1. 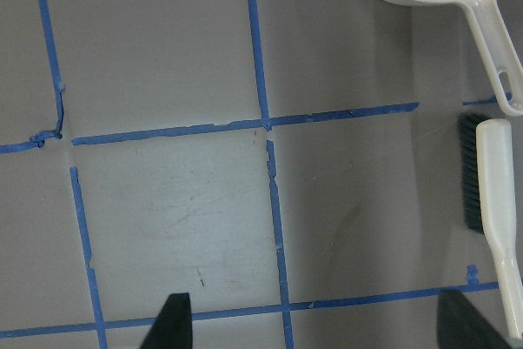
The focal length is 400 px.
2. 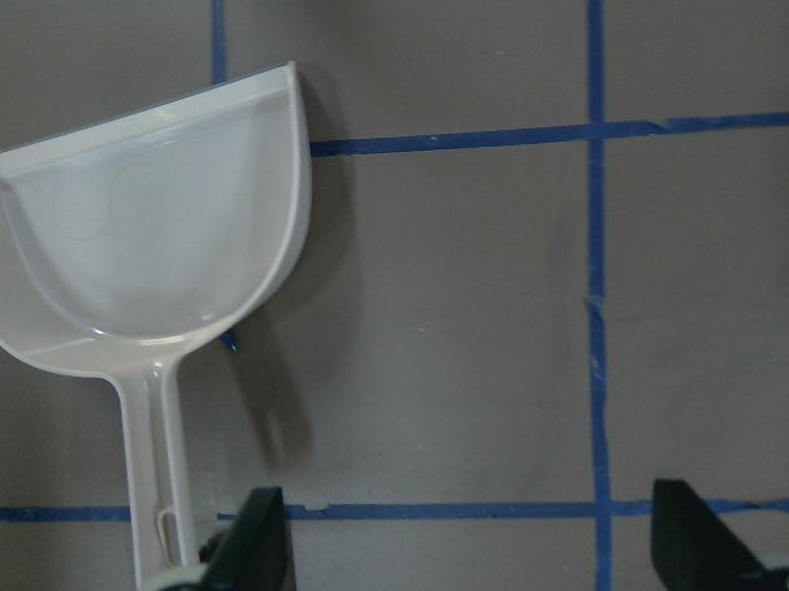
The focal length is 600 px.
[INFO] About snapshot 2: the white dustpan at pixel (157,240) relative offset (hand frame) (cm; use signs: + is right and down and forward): (-19.4, -5.5, +26.7)
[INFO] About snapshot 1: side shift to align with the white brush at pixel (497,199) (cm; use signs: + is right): +22.6
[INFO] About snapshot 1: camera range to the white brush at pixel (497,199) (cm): 44.6
